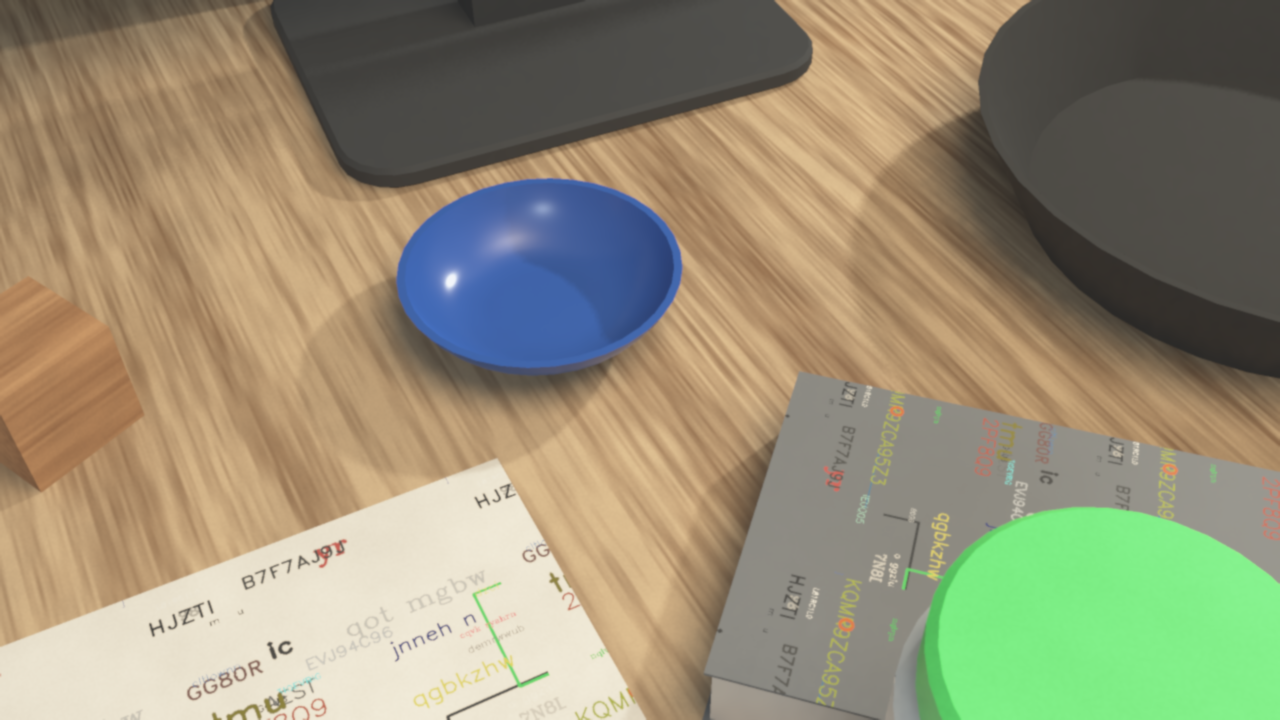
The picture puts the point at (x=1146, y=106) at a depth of 22.6 inches.
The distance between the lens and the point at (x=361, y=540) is 16.5 inches.
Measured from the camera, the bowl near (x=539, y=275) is 19.7 inches away.
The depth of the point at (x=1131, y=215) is 20.6 inches.
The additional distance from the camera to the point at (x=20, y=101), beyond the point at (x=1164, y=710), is 15.0 inches.
